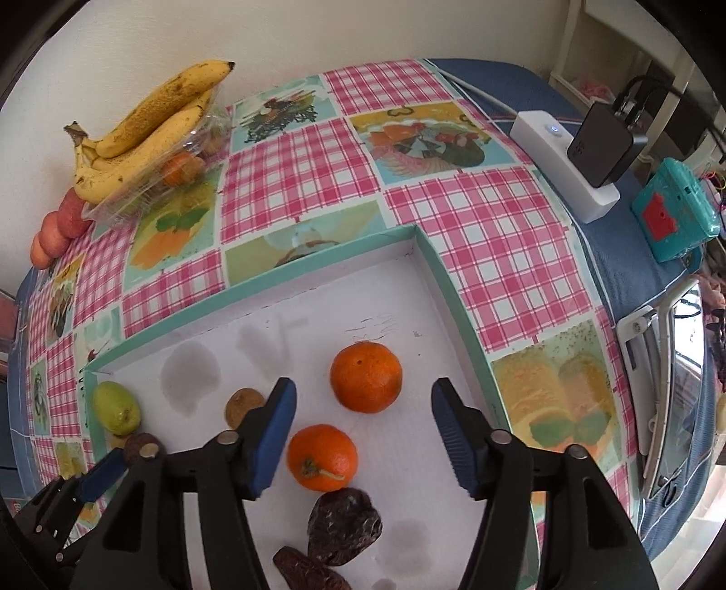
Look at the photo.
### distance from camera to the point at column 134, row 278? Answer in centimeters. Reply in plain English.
Measured from the camera, the point at column 134, row 278 is 19.0cm away.

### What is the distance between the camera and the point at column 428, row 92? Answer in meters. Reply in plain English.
Measured from the camera, the point at column 428, row 92 is 0.229m away.

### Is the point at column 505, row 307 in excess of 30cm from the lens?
No

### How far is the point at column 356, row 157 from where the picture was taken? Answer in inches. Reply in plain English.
Looking through the camera, the point at column 356, row 157 is about 7.6in away.

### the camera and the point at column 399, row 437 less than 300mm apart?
Yes

